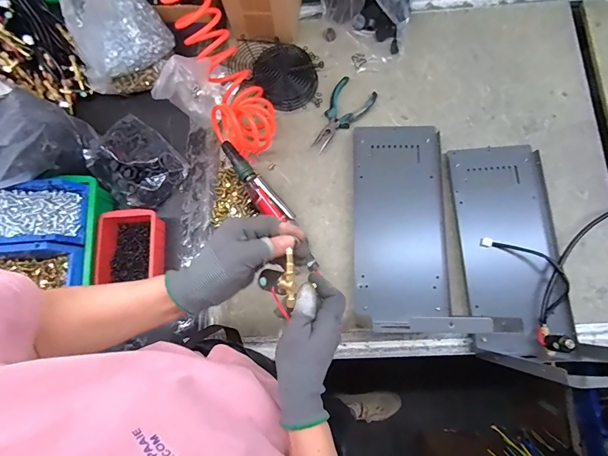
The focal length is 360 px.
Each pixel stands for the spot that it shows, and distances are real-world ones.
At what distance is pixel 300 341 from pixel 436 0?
73.0 cm

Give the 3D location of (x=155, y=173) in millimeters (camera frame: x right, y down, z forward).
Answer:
(-269, -99, 650)

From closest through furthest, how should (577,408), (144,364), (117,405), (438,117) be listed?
(117,405)
(144,364)
(438,117)
(577,408)

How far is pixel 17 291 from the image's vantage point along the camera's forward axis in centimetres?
31.1

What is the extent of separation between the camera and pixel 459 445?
121.0 centimetres

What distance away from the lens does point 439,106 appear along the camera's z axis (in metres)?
0.68

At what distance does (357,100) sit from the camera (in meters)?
0.67

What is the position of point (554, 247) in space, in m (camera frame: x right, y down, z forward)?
(0.416, 0.032, 0.596)

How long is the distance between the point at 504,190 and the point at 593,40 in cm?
36.3

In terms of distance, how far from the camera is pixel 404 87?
0.68 meters

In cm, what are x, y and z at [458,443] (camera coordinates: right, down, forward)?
(52.1, 73.0, 121.5)

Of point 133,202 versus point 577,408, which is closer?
point 133,202

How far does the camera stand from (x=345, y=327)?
1.955 feet

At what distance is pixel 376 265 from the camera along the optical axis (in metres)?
0.62

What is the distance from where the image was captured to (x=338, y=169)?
25.82 inches

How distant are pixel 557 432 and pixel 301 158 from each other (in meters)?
1.03

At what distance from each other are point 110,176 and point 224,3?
370 mm

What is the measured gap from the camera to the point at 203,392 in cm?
31.1

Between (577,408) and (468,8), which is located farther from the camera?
(577,408)

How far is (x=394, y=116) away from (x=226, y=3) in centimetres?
36.0

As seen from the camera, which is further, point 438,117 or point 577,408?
point 577,408

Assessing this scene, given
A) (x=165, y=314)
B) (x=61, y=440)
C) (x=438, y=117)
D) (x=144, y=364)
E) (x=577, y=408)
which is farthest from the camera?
(x=577, y=408)

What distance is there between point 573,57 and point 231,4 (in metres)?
0.64
